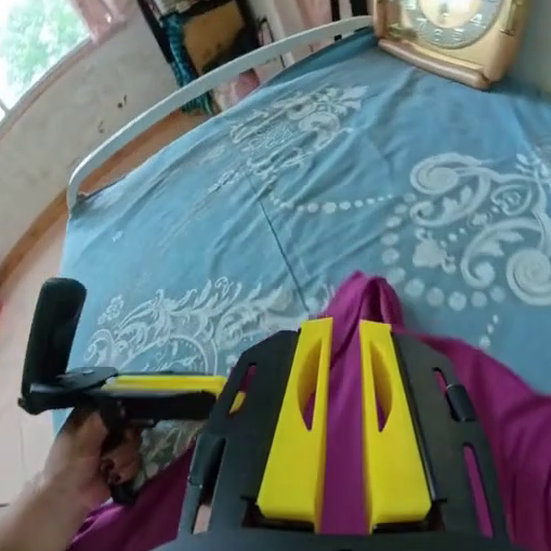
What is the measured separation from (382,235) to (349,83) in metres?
0.59

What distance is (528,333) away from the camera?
0.898 feet

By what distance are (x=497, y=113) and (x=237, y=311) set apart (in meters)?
0.67

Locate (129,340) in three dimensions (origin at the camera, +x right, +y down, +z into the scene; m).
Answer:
(-0.280, 0.110, 0.546)

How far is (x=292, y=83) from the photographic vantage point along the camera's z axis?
0.89 meters

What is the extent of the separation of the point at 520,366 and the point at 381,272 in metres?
0.22

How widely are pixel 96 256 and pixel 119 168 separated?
336.8 centimetres

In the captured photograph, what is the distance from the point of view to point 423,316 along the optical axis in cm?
34.5

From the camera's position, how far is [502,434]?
0.739 ft

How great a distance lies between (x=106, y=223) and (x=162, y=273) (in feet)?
1.26

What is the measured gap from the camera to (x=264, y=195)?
606 mm

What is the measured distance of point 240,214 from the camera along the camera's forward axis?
59.9 centimetres

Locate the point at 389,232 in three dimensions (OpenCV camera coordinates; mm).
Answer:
(166, -69, 437)

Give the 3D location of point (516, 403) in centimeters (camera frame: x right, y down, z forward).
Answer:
(24.4, 12.4, 22.6)

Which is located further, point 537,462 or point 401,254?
point 401,254

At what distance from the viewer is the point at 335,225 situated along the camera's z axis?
487mm

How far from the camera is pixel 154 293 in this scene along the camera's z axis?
22.89 inches

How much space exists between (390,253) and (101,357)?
566mm

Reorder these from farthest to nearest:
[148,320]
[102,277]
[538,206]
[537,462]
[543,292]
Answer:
[102,277] → [148,320] → [538,206] → [543,292] → [537,462]

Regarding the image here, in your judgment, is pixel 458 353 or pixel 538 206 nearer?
pixel 458 353

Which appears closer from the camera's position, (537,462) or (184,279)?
(537,462)

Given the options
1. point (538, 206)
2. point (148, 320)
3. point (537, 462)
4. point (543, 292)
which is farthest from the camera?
point (148, 320)

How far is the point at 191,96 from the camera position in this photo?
2.931 feet
